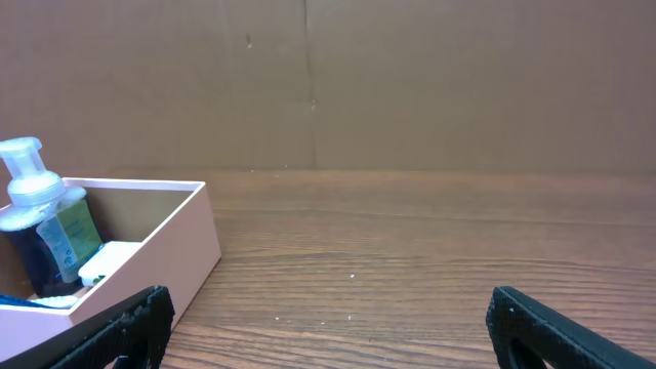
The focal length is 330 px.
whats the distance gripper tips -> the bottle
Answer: around 365 mm
